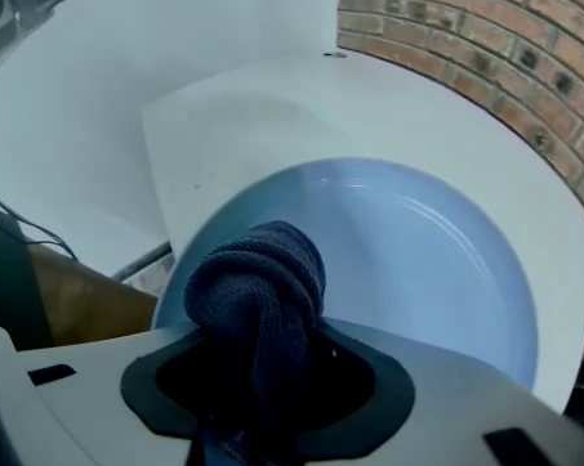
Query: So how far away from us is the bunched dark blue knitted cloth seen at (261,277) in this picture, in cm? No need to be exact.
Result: Depth: 8cm.
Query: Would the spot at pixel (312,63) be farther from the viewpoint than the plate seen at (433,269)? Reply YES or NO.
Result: YES
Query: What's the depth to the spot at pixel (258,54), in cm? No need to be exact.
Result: 39cm from the camera.
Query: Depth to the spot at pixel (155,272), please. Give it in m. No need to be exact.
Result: Approximately 0.82m.
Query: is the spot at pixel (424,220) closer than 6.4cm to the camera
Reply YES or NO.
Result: NO
